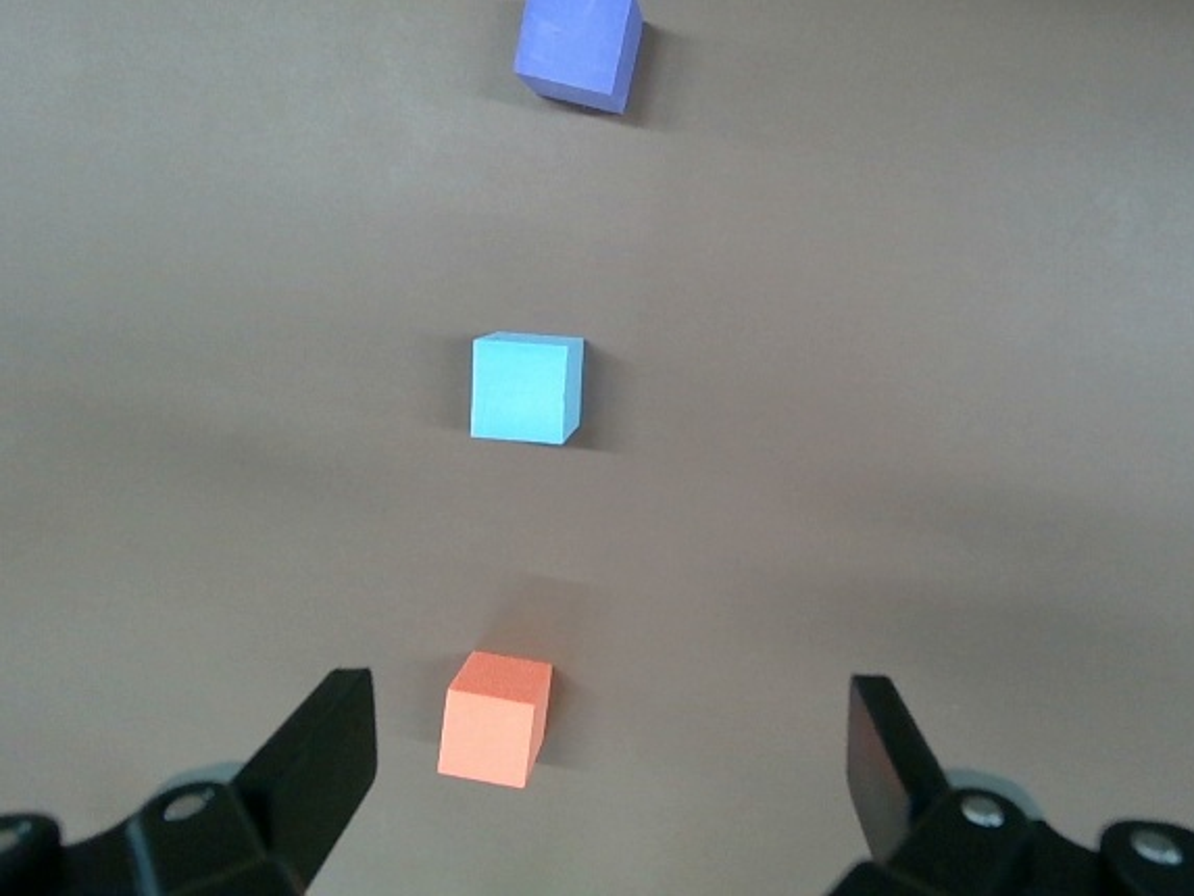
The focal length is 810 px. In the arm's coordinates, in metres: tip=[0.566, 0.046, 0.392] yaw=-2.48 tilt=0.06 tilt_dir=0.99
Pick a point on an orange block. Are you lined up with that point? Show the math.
Orange block: at (496, 697)
Going straight down, the gripper lands at: (683, 409)
Error right in the picture ≈ -0.126 m
Error up in the picture ≈ -0.187 m
Picture right, in the arm's axes = (cos(yaw), sin(yaw)) = (cos(-2.48), sin(-2.48)) = (-0.789, -0.614)
Picture up, in the arm's axes = (-sin(yaw), cos(yaw)) = (0.614, -0.789)
Move = error right * picture right + error up * picture up = -0.126 * (-0.789, -0.614) + (-0.187) * (0.614, -0.789) = (-0.015, 0.225) m
Goal = tip + move = (0.566, 0.046) + (-0.015, 0.225) = (0.551, 0.271) m
Length of the move = sqrt((-0.015)^2 + 0.225^2) = 0.225 m
Lined up (within 0.02 m)? 0.225 >= 0.02, so no
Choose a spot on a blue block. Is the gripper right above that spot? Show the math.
Blue block: at (580, 30)
Going straight down, the gripper lands at: (683, 409)
Error right in the picture ≈ -0.055 m
Error up in the picture ≈ 0.228 m
Picture right, in the arm's axes = (cos(yaw), sin(yaw)) = (cos(-2.48), sin(-2.48)) = (-0.789, -0.614)
Picture up, in the arm's axes = (-sin(yaw), cos(yaw)) = (0.614, -0.789)
Move = error right * picture right + error up * picture up = -0.055 * (-0.789, -0.614) + 0.228 * (0.614, -0.789) = (0.183, -0.146) m
Goal = tip + move = (0.566, 0.046) + (0.183, -0.146) = (0.749, -0.100) m
Length of the move = sqrt(0.183^2 + (-0.146)^2) = 0.234 m
Lined up (within 0.02 m)? 0.234 >= 0.02, so no
